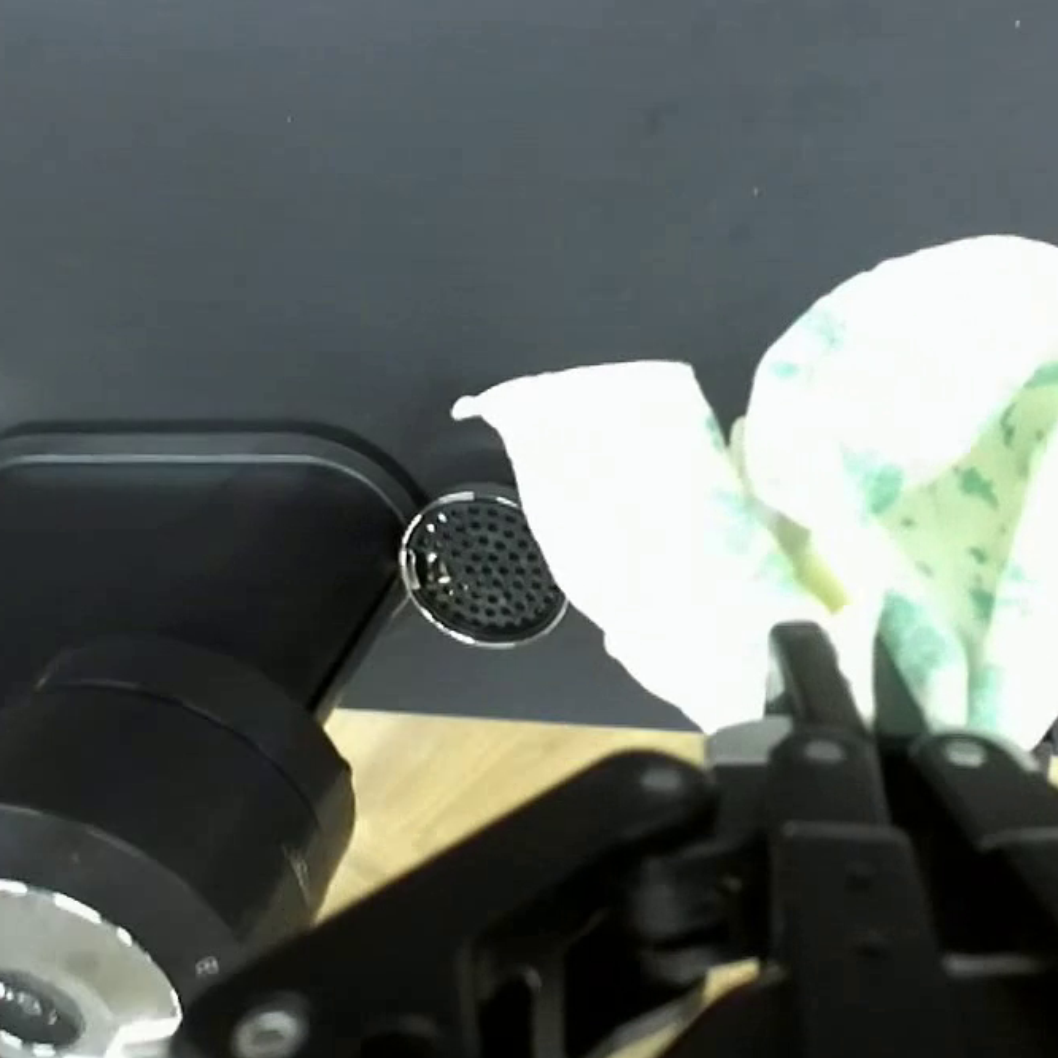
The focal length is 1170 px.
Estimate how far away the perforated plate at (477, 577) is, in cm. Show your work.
Actual span ≈ 8.6 cm
Edges: (439, 500), (511, 645)
Apparent span = √((511 − 439)² + (645 − 500)²) = 162 px
Distance from the camera = focal length × actual span / apparent span = 1170 × 8.6 / 162 = 62.1 cm
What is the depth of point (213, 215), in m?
0.554
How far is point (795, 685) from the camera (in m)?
0.150
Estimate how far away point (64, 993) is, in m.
0.367
